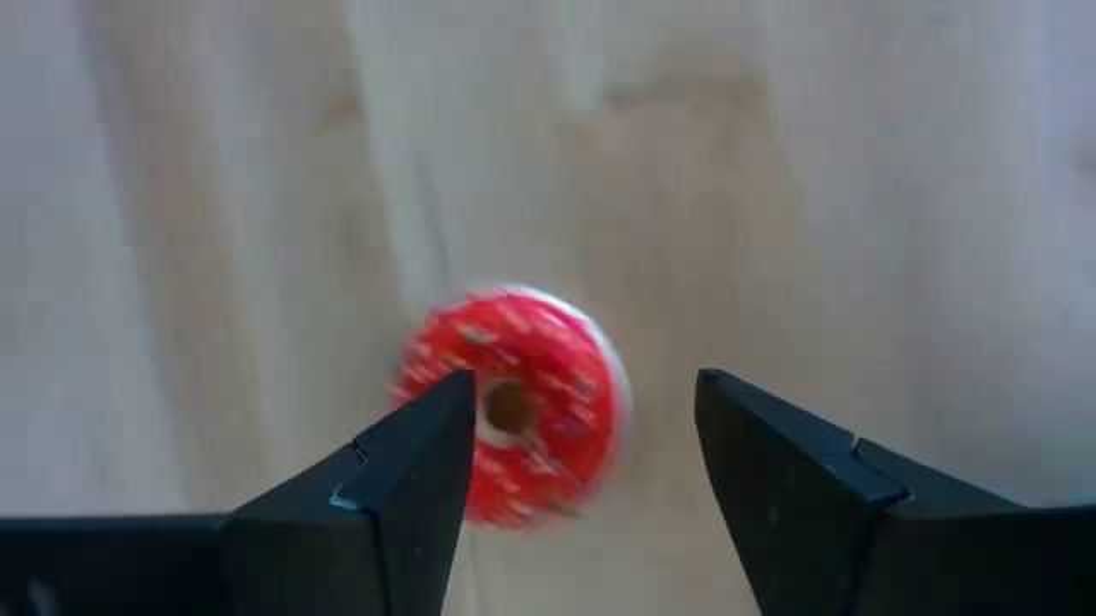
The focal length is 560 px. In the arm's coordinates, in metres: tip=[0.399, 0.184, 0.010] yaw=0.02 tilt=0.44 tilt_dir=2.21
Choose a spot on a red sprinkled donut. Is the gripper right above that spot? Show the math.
Red sprinkled donut: pixel (511, 408)
Spot straight below the gripper: (599, 403)
Gap right in the image ≈ -0.018 m
Gap up in the image ≈ -0.002 m
Image right, in the arm's axes = (cos(yaw), sin(yaw)) = (cos(0.02), sin(0.02)) = (1.000, 0.020)
Image up, in the arm's axes = (-sin(yaw), cos(yaw)) = (-0.020, 1.000)
Move = gap right * image right + gap up * image up = -0.018 * (1.000, 0.020) + (-0.002) * (-0.020, 1.000) = (-0.018, -0.002) m
New position = tip + move = (0.399, 0.184) + (-0.018, -0.002) = (0.381, 0.182) m
Length of the move = sqrt((-0.018)^2 + (-0.002)^2) = 0.018 m
Lined up (within 0.02 m)? 0.018 < 0.02, so yes
